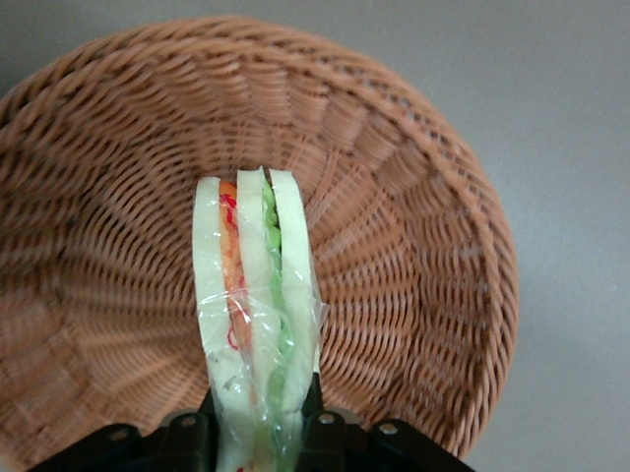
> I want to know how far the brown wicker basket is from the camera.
20.4 cm
